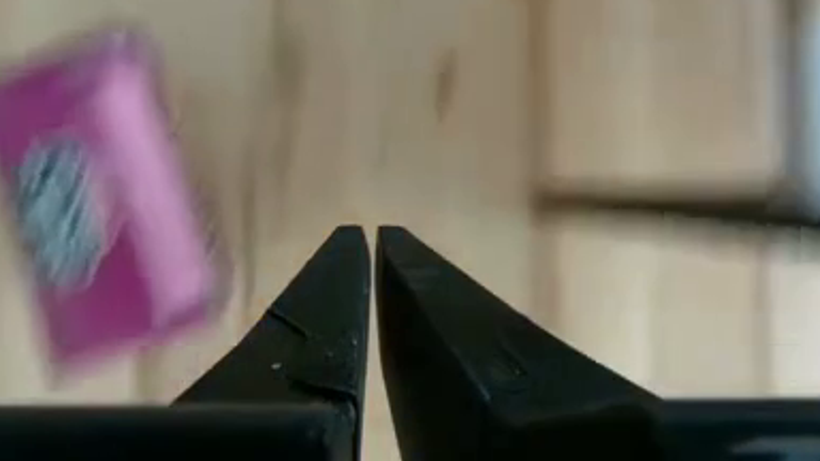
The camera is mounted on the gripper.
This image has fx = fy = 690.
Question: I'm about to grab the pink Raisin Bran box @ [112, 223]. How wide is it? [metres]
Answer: About 0.039m

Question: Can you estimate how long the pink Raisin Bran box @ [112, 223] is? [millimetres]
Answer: About 70mm

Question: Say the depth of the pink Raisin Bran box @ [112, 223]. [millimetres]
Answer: About 157mm

